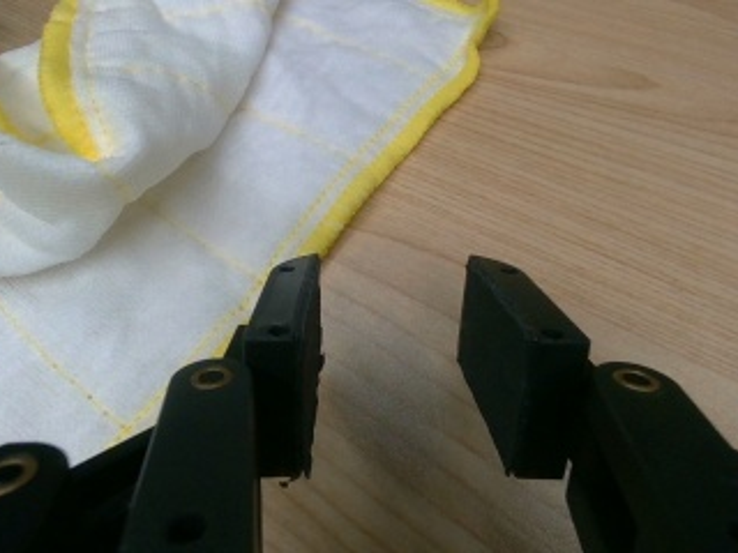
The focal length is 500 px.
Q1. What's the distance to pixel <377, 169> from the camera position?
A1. roughly 14.8 centimetres

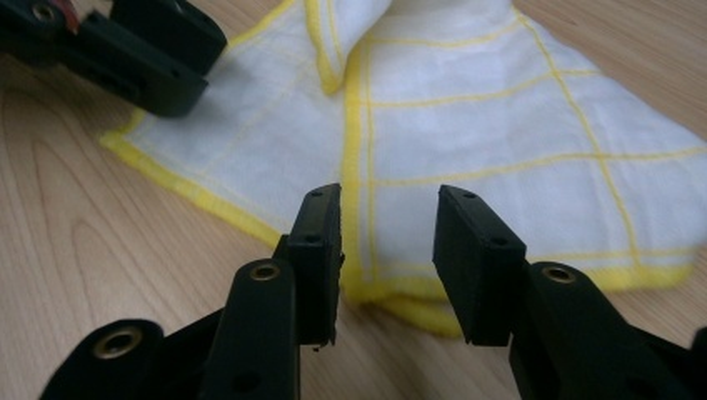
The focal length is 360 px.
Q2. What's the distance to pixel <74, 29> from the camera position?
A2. roughly 11.2 centimetres

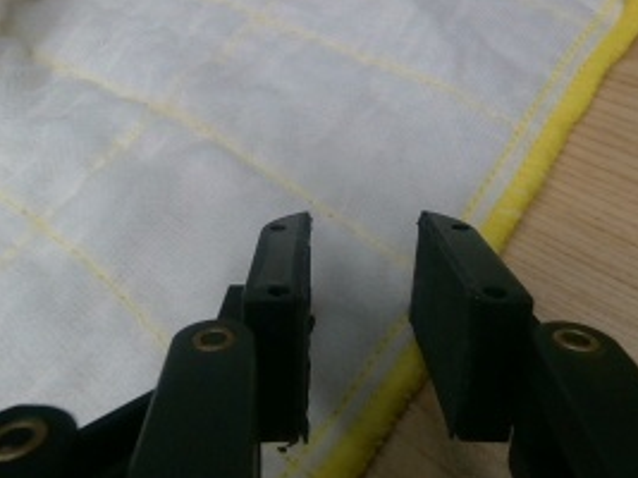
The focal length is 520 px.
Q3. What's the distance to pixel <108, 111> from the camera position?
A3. roughly 14.4 centimetres

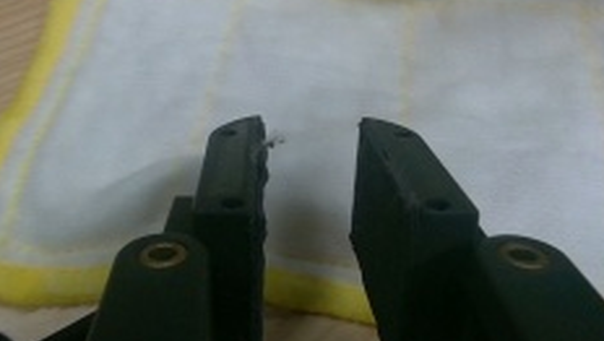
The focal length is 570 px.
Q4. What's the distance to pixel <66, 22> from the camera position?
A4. roughly 14.8 centimetres

